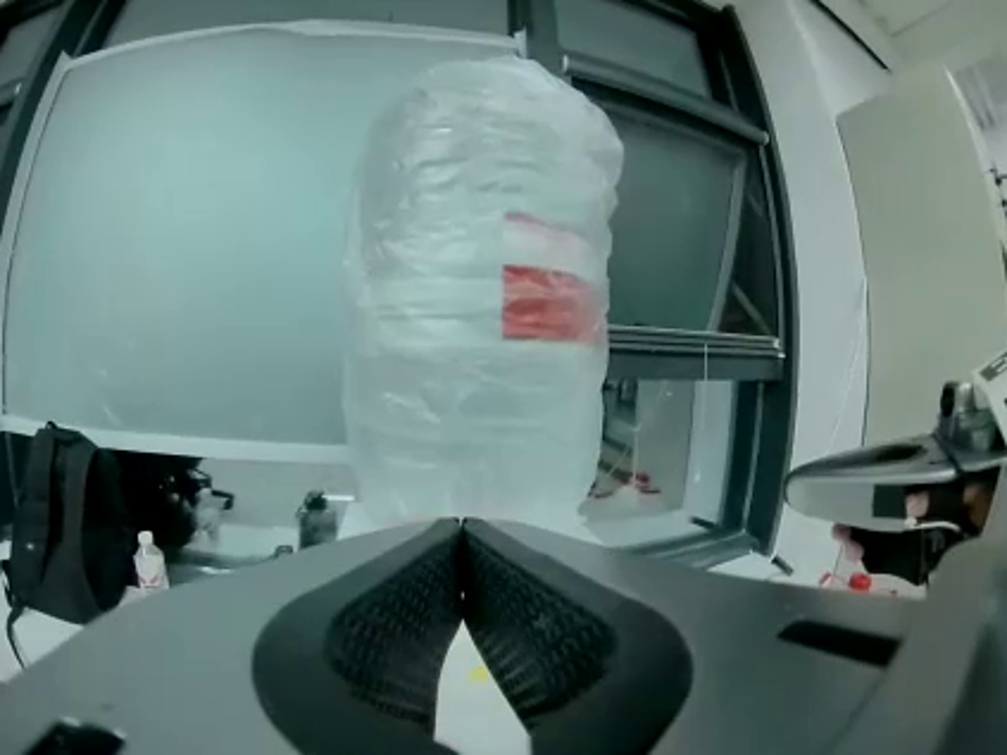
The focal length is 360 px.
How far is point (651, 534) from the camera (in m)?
1.128
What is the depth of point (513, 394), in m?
0.255
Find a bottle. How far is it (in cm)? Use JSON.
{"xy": [479, 301], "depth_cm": 25.8}
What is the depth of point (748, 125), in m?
0.956
